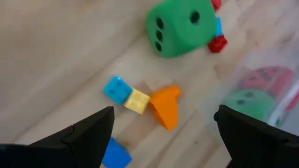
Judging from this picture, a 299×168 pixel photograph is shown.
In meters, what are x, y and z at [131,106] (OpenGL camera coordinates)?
(-0.031, -0.033, -0.236)

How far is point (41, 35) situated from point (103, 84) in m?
0.102

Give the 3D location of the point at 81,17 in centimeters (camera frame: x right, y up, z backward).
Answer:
(-10.0, 9.7, -21.5)

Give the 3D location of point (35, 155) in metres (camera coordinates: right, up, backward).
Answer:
(-0.034, -0.020, -0.044)

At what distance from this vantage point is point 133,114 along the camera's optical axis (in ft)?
0.859

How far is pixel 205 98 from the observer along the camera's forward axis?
0.327 meters

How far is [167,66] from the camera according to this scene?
0.281 m

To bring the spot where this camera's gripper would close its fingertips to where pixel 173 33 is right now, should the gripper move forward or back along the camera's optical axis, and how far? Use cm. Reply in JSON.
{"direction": "forward", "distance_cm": 8.7}

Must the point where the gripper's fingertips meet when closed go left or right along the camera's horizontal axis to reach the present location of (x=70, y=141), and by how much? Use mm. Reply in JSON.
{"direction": "left", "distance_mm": 42}

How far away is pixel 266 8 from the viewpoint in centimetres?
38.6

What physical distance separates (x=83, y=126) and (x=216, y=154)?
369 mm

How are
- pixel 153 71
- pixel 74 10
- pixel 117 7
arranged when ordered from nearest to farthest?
1. pixel 74 10
2. pixel 117 7
3. pixel 153 71

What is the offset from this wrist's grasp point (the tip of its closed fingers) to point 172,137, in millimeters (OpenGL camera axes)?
(32, -84, -190)

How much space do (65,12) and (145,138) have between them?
0.771 ft

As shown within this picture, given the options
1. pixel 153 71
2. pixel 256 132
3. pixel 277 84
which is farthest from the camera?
pixel 277 84

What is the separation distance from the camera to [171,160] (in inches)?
11.98

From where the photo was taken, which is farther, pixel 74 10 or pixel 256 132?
pixel 74 10

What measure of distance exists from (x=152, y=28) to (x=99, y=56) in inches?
3.59

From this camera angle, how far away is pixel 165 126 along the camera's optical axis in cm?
25.8

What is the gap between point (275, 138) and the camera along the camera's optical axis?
0.200ft

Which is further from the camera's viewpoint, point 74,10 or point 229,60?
point 229,60

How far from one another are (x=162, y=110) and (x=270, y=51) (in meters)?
0.371

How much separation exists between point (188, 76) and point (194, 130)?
117mm

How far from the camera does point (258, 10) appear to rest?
1.225ft

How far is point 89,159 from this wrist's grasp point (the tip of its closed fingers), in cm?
5.7

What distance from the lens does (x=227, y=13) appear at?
0.331m
